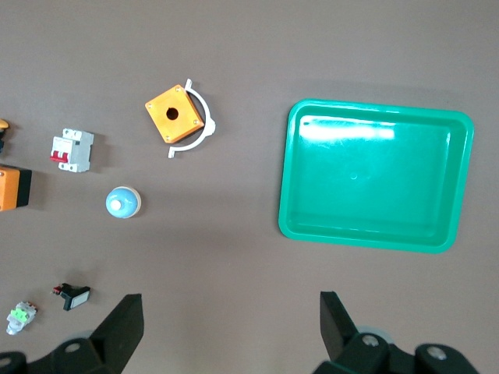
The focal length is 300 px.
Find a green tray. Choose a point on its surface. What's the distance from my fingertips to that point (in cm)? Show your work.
Where the fingertips would meet: at (231, 298), depth ≈ 16.4 cm
Green tray: at (375, 173), depth ≈ 57.7 cm
Ahead = object depth - fingertip depth = 57.7 - 16.4 = 41.3 cm
Right of the fingertips ≈ 24.9 cm
Down from the fingertips ≈ -8.8 cm
Total distance = √(ahead² + right² + down²) = √(41.3² + 24.9² + (-8.8)²) = 49.0 cm
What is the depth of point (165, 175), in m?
0.60
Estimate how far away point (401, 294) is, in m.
0.60
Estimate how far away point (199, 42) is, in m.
0.57
